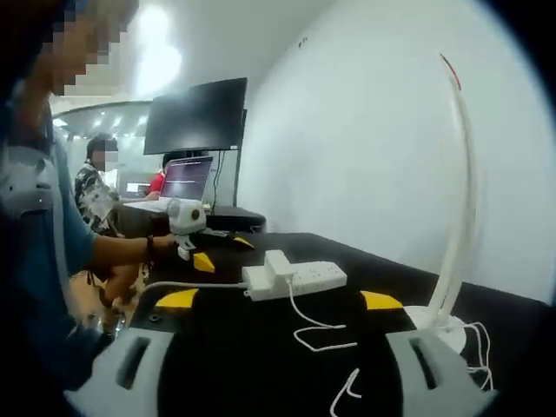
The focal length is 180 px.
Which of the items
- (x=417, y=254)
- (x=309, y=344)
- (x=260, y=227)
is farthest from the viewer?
(x=260, y=227)

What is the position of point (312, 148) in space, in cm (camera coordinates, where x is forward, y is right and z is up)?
(103.8, 19.4, 36.6)

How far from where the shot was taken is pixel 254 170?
1.991 metres

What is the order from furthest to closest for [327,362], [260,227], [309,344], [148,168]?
[148,168] → [260,227] → [309,344] → [327,362]

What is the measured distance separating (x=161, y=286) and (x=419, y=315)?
0.435 metres

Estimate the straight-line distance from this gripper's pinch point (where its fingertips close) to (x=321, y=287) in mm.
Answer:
231

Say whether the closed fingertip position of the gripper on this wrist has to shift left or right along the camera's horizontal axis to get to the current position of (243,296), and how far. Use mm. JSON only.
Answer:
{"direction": "left", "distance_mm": 73}

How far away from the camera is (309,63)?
3.465ft

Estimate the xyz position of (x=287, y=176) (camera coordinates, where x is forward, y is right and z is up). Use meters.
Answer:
(1.312, 0.055, 0.245)

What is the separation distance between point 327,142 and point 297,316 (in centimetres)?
87.8

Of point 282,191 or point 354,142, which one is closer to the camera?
point 354,142

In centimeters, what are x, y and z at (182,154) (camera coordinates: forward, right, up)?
(93.0, -55.9, 32.8)

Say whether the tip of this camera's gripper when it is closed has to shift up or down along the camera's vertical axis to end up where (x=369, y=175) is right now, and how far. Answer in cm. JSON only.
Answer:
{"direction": "up", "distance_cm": 19.7}

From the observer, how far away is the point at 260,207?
1.767 metres

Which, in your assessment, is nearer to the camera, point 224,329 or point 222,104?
point 224,329

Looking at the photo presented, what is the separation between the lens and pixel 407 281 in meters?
0.353

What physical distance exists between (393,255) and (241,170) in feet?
7.851

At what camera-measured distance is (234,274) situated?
1.232 ft

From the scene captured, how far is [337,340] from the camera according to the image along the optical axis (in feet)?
0.603

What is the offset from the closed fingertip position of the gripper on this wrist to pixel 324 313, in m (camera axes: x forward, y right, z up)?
(0.125, 0.059, -0.106)

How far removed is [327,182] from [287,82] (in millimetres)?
1131

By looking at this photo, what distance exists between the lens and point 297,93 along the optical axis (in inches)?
47.92

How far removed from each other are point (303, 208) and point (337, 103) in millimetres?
639

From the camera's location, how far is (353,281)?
374mm

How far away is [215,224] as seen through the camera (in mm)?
1414

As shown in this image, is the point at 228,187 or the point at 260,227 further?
the point at 228,187

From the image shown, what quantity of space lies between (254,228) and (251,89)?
6.671 feet
